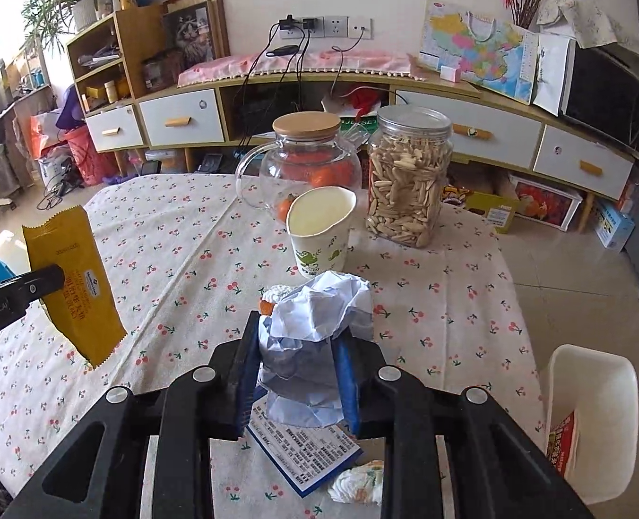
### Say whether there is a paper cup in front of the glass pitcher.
Yes, a paper cup stands in front of the glass pitcher.

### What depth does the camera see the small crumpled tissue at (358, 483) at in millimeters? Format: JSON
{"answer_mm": 155}

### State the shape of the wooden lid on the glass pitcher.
Round and flat

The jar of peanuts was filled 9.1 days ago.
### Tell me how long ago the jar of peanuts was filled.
The jar of peanuts was filled 9.1 days ago.

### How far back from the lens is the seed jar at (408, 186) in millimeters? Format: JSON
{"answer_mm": 307}

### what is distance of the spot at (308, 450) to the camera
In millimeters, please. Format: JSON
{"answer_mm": 179}

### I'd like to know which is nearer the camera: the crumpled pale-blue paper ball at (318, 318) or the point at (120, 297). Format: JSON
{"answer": "crumpled pale-blue paper ball at (318, 318)"}

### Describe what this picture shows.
Black gripper jaws hold crumpled paper over a table with a floral cloth, where a glass pitcher, a paper cup and a jar of peanuts stand, with drawers and shelves behind.

